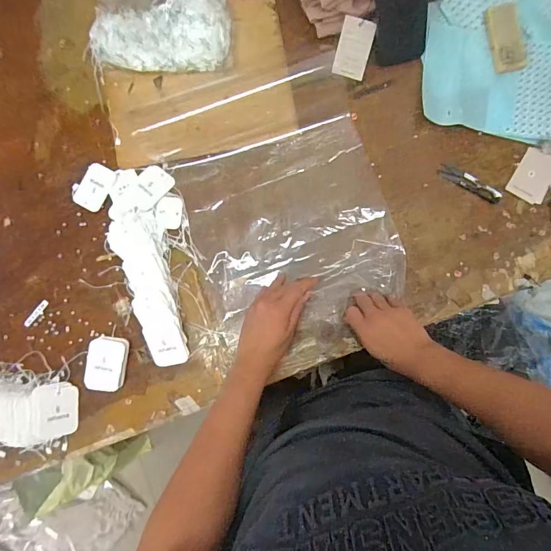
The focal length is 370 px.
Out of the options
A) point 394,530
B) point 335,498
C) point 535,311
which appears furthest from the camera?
point 535,311

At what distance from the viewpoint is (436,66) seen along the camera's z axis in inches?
21.84

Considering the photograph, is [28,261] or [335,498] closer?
[335,498]

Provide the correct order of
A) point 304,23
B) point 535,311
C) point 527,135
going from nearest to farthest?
point 527,135
point 304,23
point 535,311

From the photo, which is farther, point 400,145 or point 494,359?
point 494,359

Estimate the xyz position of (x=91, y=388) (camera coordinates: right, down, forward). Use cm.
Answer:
(-26.2, 16.4, 57.2)

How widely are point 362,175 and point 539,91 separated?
0.983ft

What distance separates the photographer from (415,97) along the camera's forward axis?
0.571 metres

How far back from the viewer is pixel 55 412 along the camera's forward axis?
0.574 meters

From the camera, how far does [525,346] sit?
2.822ft

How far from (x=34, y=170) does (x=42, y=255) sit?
0.433ft

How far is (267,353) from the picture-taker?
0.474 meters

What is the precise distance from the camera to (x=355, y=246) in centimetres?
56.2

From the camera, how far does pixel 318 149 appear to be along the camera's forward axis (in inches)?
22.89

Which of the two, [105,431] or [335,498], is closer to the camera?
[335,498]

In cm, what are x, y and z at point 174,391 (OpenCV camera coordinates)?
(-14.9, 17.7, 58.5)

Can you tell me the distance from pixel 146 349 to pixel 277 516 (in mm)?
369

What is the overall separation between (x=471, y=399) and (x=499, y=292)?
234mm

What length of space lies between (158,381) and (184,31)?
509mm

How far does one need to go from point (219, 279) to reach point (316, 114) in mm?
299

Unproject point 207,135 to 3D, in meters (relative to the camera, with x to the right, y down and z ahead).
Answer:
(-0.103, -0.218, 0.606)

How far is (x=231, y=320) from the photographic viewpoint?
580mm

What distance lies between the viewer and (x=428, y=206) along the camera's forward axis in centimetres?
55.8
